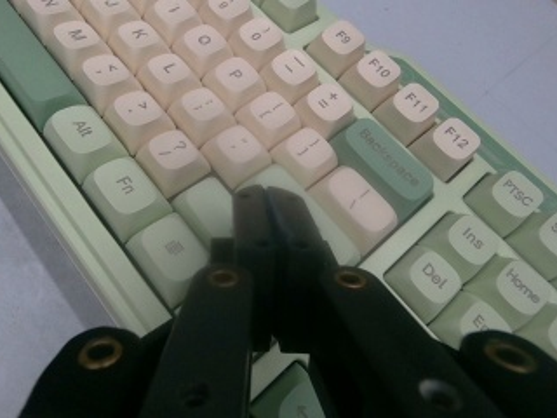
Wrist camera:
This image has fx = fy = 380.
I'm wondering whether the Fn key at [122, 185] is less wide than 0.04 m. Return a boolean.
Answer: true
